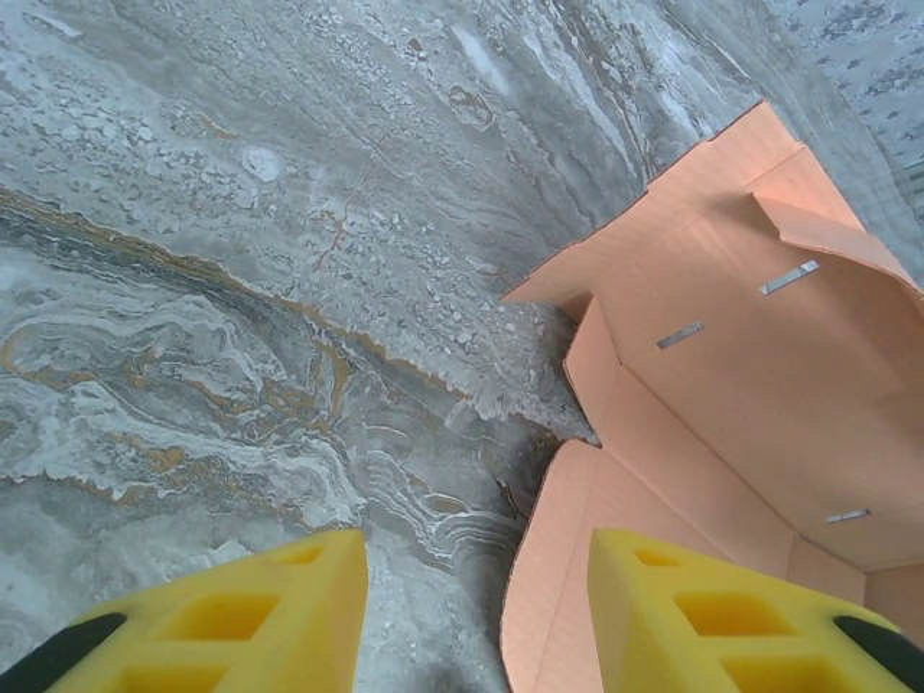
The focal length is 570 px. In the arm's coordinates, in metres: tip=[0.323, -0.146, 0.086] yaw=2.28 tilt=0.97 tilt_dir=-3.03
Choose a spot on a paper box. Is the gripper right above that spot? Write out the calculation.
Paper box: at (745, 360)
Going straight down, the gripper lands at: (302, 548)
Offset right in the picture ≈ 0.163 m
Offset up in the picture ≈ 0.071 m
Picture right, in the arm's axes = (cos(yaw), sin(yaw)) = (cos(2.28), sin(2.28)) = (-0.651, 0.759)
Picture up, in the arm's axes = (-sin(yaw), cos(yaw)) = (-0.759, -0.651)
Move = offset right × picture right + offset up × picture up = 0.163 × (-0.651, 0.759) + 0.071 × (-0.759, -0.651) = (-0.160, 0.077) m
New position = tip + move = (0.323, -0.146) + (-0.160, 0.077) = (0.163, -0.069) m
Distance to move = √((-0.160)² + 0.077²) = 0.178 m
Lined up (within 0.02 m)? 0.178 ≥ 0.02, so no
